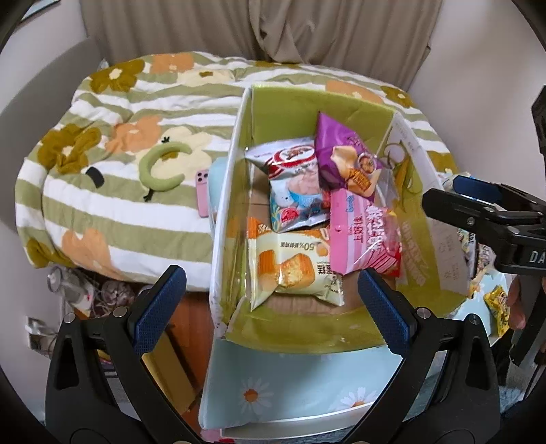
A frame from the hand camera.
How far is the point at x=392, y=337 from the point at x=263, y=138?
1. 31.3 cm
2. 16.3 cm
1. 31.3 cm
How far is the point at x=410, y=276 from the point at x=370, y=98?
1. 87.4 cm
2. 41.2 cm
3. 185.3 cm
1. 87.4 cm
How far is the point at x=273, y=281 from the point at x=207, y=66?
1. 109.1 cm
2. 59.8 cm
1. 109.1 cm
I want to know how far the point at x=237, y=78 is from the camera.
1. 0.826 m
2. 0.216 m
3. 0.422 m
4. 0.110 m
1. 0.826 m
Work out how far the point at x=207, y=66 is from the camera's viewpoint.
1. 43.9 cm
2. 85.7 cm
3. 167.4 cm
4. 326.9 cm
2. 85.7 cm
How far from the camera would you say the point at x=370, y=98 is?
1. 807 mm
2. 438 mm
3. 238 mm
1. 807 mm
